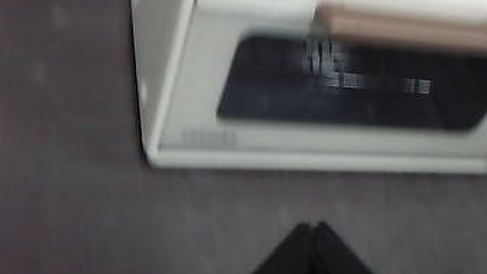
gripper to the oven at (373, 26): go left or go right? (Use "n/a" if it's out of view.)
Horizontally, the oven at (373, 26) is offset from the gripper to the right.
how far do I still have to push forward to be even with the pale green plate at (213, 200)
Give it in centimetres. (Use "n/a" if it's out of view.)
n/a
